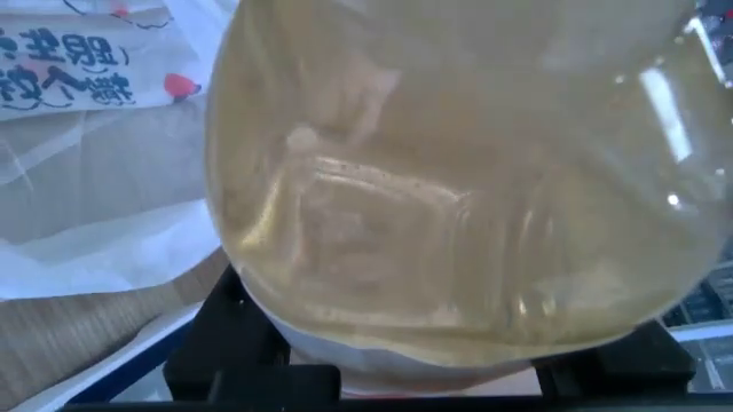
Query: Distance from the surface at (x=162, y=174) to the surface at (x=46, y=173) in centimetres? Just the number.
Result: 6.7
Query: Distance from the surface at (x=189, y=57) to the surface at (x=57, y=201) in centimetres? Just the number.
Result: 14.2
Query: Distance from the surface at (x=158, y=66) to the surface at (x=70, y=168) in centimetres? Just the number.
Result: 10.6
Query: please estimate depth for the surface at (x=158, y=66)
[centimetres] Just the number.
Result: 29.9
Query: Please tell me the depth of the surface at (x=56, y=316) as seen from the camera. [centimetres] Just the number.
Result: 21.8
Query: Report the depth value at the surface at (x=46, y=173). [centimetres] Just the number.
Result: 24.0
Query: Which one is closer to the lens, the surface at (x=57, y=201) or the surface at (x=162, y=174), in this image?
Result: surface at (x=57, y=201)
